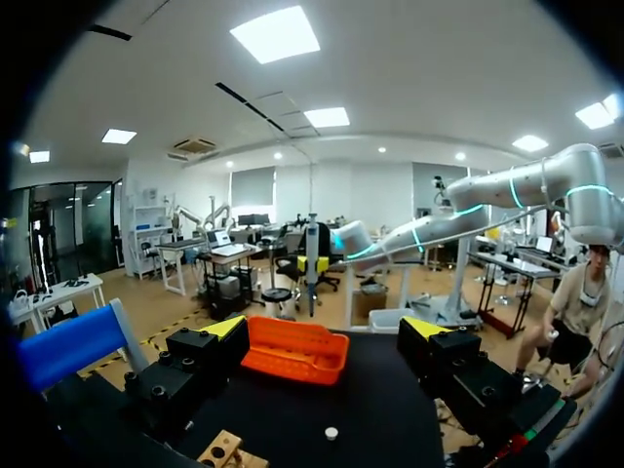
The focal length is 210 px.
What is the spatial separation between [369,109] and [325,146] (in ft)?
5.374

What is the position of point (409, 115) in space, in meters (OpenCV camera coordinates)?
(1.292, -1.893, 2.424)

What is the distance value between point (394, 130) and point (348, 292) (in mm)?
2919

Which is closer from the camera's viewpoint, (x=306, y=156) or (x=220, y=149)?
(x=220, y=149)

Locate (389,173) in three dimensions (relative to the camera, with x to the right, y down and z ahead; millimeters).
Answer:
(1707, -1800, 4854)

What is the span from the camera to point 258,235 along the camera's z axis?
528.3 cm

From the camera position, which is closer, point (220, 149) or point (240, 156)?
point (220, 149)

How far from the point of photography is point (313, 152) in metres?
4.359

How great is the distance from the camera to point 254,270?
2892 mm

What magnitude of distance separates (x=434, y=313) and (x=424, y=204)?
364.1cm

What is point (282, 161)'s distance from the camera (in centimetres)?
495.2

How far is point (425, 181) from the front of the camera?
4.705 meters

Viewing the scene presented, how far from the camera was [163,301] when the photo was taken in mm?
2227

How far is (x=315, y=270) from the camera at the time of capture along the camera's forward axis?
42.6cm

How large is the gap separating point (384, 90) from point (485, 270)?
164.78 inches

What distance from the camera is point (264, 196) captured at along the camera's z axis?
5.458 metres

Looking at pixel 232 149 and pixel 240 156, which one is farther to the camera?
pixel 240 156
